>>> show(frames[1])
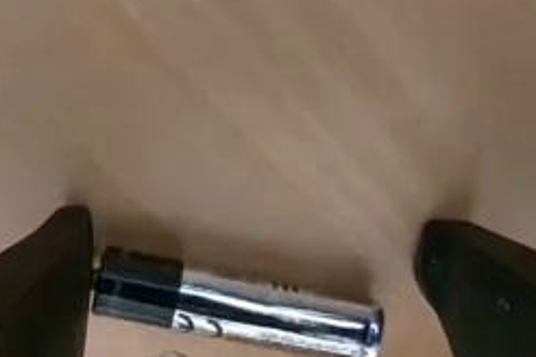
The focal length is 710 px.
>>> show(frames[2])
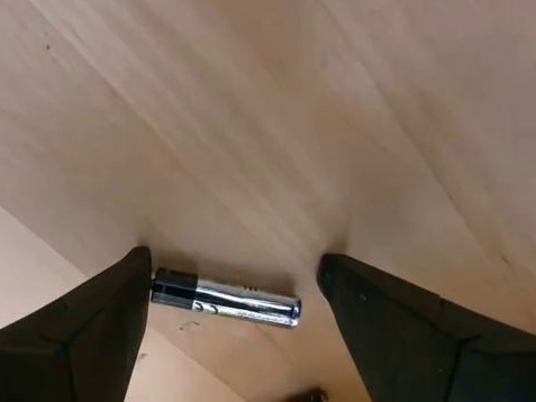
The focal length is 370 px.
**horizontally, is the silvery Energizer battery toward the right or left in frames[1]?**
Left

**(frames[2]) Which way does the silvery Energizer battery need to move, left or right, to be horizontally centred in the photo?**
Right

